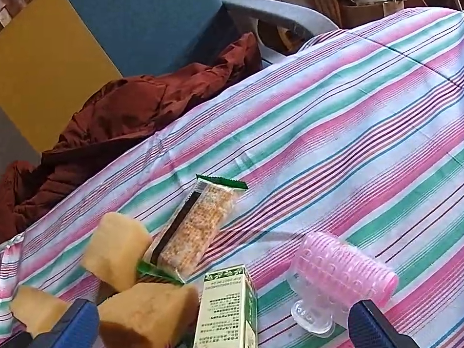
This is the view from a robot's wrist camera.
Facing the same way as the lens, would the sponge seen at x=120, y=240 be off to your right or left?
Answer: Left
To move the sponge closer to the middle of the picture, which way would it have to go, right or left?
Answer: Right
